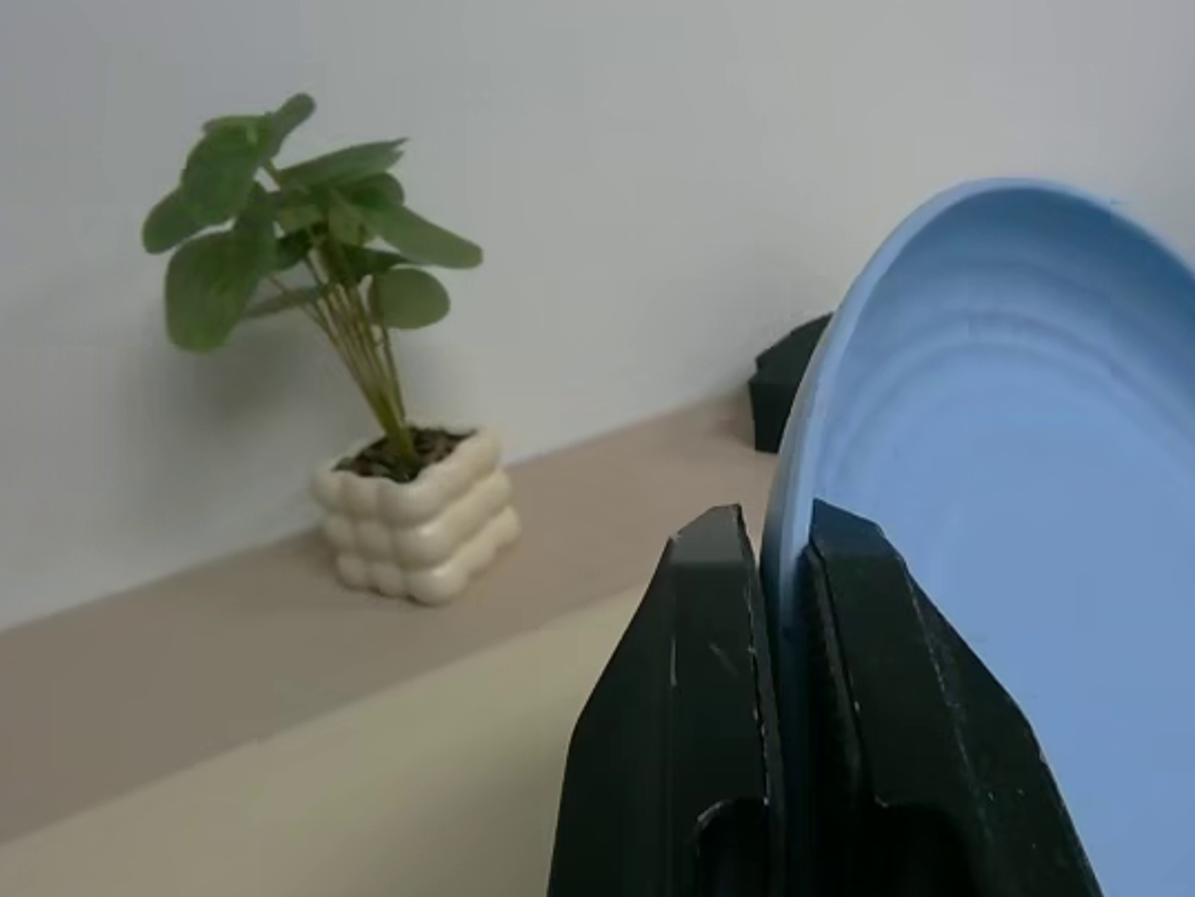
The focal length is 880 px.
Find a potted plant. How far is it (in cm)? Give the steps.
Position in the image: (398, 507)
Endpoints: (204, 125), (503, 544)
Apparent size = √((503 - 204)² + (544 - 125)²) = 515 px
True size ≈ 27.8 cm
Distance from the camera = focal length × true size / apparent size = 880 × 27.8 / 515 = 47.5 cm
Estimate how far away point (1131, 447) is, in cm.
18.4
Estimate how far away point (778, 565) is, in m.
0.08
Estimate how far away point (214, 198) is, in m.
0.40
